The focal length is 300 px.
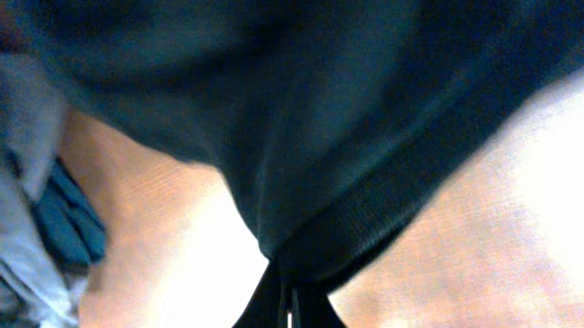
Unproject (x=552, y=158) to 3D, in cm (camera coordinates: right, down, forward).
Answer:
(13.2, -0.3, 14.9)

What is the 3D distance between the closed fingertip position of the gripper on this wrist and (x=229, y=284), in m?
0.173

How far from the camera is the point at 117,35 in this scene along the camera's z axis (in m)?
0.156

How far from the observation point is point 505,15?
0.122 m

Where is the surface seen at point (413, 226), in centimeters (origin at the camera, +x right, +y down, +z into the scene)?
(7.5, 3.8, 18.3)

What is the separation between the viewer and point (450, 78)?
0.423ft

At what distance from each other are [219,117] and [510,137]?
0.154 m

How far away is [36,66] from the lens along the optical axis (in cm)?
19.5

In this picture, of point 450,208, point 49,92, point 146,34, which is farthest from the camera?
point 49,92

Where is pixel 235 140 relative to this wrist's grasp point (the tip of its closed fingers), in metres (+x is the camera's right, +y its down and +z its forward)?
(-0.031, -0.047, 0.069)

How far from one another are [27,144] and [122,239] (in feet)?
0.348

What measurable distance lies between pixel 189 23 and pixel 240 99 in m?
0.044

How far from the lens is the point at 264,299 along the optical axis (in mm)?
65

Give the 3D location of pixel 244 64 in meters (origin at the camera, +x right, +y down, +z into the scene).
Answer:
(-0.026, -0.053, 0.155)

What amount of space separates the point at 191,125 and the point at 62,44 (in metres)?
0.080

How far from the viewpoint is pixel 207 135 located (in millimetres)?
172

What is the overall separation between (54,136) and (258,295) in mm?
216

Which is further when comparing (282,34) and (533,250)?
(533,250)

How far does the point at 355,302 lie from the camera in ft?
0.715

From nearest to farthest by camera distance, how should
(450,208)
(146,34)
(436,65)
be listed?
(436,65) → (146,34) → (450,208)

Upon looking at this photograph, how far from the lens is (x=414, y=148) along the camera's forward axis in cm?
12.8

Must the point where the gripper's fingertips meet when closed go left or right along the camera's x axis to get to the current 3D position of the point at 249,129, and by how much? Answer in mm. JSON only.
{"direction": "left", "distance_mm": 22}

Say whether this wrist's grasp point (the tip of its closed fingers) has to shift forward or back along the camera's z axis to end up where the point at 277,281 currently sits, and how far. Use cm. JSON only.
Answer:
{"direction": "back", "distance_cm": 2.2}

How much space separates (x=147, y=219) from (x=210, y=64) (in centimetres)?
15.0

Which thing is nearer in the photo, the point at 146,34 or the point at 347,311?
the point at 146,34

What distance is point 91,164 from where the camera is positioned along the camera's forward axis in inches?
9.29

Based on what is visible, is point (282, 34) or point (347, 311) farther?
point (347, 311)
